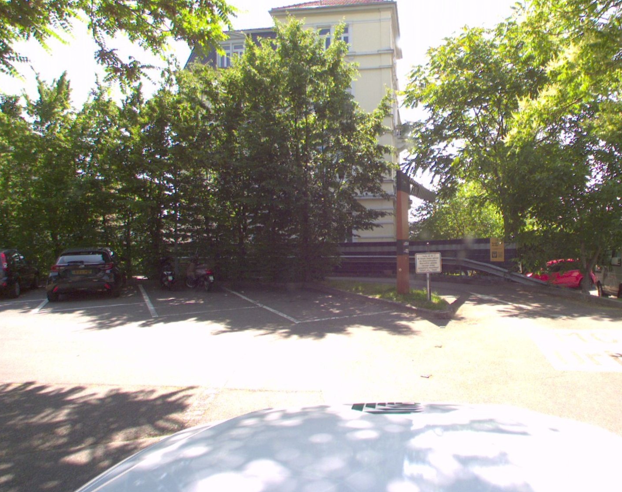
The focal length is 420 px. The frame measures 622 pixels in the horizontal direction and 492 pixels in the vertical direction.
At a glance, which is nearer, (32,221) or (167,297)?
(167,297)

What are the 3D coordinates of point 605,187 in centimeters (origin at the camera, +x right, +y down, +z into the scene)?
(771, -150, 994)

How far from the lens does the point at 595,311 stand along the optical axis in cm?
815

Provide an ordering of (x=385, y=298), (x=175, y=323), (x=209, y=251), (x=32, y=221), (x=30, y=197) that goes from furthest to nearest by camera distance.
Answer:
1. (x=30, y=197)
2. (x=32, y=221)
3. (x=209, y=251)
4. (x=385, y=298)
5. (x=175, y=323)

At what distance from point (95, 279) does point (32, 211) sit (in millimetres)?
6795

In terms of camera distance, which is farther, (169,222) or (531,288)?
(169,222)

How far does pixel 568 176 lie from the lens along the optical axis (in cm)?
1043

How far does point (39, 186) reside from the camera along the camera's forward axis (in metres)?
16.8

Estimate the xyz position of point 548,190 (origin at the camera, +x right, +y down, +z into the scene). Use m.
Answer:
(6.48, -1.50, 10.56)

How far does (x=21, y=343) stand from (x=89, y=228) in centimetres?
1026

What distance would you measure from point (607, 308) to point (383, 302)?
5.07 m

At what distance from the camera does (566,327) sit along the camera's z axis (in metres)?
6.90

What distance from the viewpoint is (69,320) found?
10.2 meters

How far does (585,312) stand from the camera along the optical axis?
806cm

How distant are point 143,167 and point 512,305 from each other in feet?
40.5

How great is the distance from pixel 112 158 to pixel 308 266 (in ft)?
24.1

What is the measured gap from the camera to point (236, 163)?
1452 cm

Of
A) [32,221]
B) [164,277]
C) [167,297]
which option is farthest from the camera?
[32,221]

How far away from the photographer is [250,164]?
1302cm

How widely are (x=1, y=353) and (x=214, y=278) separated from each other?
269 inches

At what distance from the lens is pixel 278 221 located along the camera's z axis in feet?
49.8

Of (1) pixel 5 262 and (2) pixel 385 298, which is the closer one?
(2) pixel 385 298

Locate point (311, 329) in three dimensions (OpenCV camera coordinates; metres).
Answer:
(0.08, 1.53, 7.98)
